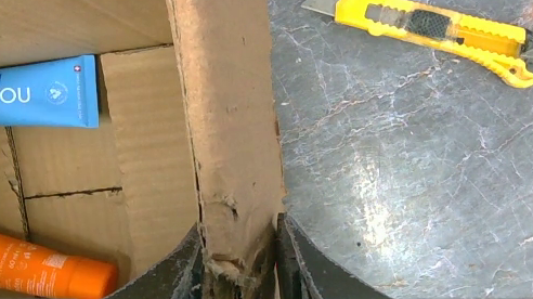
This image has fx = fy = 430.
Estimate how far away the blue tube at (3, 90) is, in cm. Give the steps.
Physical size ≈ 3.5 cm
Edge pixels: (3, 68), (3, 125)
Size in pixels = 125 − 68 = 57 px
Distance from the camera = focal length × physical size ÷ size in pixels = 430 × 3.5 ÷ 57 = 26.4 cm
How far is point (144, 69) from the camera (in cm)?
27.1
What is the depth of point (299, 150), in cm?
27.9
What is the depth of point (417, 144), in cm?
27.0
